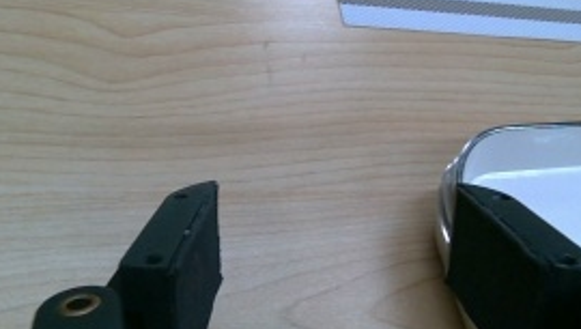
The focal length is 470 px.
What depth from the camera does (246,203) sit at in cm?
15.9

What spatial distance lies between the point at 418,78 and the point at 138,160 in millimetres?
124

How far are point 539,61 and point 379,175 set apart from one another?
0.118m

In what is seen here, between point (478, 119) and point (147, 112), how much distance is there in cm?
13.6

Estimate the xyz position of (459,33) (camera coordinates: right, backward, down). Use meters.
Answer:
(0.082, -0.231, -0.064)

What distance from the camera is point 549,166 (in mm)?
176

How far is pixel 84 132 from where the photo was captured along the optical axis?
6.43 inches

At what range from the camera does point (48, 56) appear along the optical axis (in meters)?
0.178

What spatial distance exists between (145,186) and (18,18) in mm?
92

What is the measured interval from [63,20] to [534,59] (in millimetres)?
215

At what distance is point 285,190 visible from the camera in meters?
0.164

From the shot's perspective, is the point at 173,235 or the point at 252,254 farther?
the point at 252,254

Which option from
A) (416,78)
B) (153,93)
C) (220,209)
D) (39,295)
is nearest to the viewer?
(39,295)

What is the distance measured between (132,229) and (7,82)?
75 mm

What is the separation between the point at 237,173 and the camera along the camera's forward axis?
165mm

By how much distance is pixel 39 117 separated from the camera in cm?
16.3

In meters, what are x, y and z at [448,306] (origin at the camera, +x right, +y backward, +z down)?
(0.052, -0.151, 0.047)

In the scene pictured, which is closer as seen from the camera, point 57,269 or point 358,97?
point 57,269

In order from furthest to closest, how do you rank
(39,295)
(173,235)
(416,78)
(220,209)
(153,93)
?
(416,78) > (153,93) > (220,209) > (39,295) > (173,235)

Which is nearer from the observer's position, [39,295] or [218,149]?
[39,295]

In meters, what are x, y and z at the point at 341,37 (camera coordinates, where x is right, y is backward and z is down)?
(0.023, -0.214, -0.057)

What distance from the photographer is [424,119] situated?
19.5cm

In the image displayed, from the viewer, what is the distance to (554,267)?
0.069 meters
